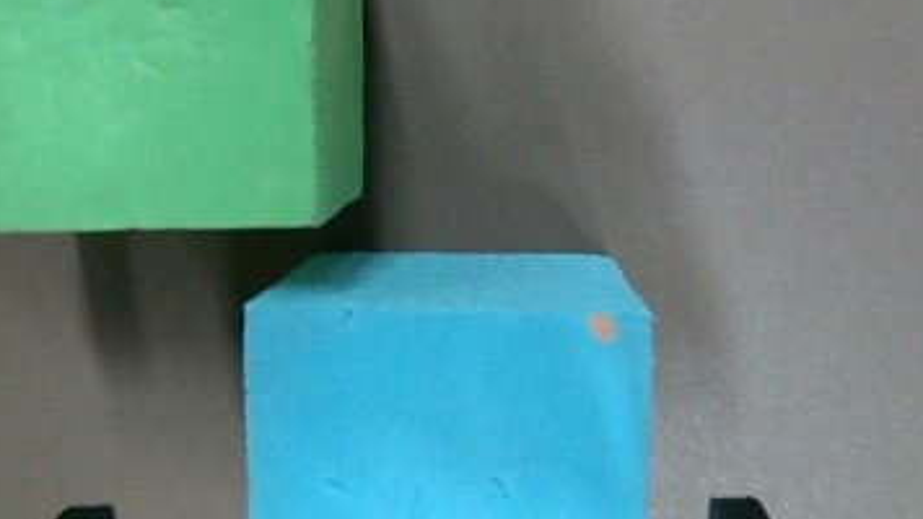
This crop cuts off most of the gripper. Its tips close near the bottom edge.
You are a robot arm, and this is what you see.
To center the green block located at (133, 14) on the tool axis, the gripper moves thirty-nine millimetres left and eighty-one millimetres up.
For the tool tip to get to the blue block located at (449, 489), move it six millimetres right, fourteen millimetres up and twenty-one millimetres back.
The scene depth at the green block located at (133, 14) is one hundred forty-one millimetres.
